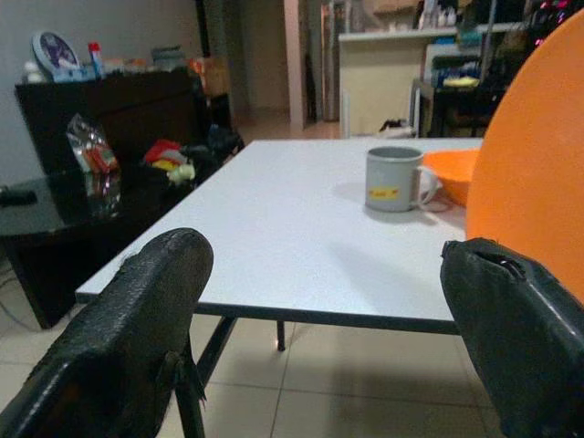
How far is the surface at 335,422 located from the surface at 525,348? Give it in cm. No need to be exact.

95 centimeters.

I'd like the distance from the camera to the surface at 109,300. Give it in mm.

65 millimeters.

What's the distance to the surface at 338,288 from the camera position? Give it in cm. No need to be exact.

37 centimeters.

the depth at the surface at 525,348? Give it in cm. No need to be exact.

7 centimeters.

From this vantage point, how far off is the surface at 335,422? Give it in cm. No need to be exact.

89 centimeters.

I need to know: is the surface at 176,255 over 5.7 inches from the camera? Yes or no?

No.

